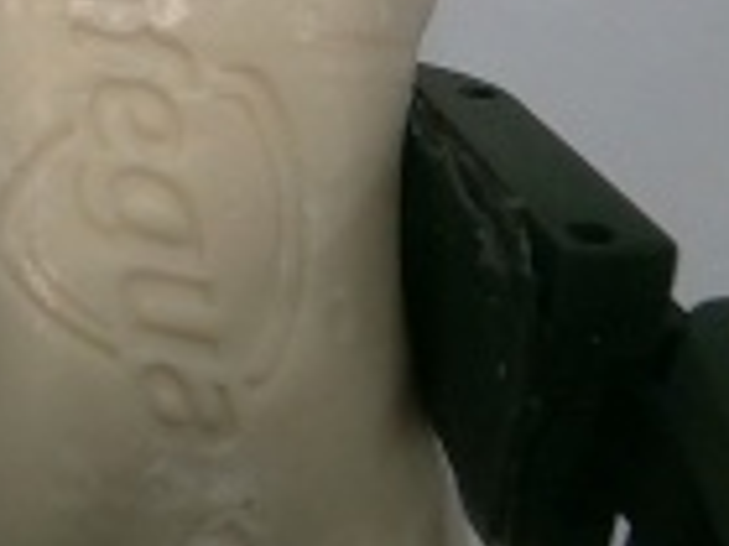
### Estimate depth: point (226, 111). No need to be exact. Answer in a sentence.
Seen from the camera, point (226, 111) lies at a depth of 0.08 m.

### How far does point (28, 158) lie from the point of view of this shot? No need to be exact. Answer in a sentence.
The distance from the camera to point (28, 158) comes out to 0.07 m.

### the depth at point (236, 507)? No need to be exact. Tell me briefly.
The scene depth at point (236, 507) is 0.08 m.

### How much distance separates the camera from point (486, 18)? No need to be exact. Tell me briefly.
The depth of point (486, 18) is 0.15 m.

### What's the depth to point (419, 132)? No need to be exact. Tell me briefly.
Along the camera's viewing axis, point (419, 132) is 0.10 m out.

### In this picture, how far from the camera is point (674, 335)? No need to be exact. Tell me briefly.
The z-distance from the camera to point (674, 335) is 0.08 m.

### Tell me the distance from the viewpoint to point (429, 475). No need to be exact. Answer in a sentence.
The estimated depth of point (429, 475) from the camera is 0.09 m.

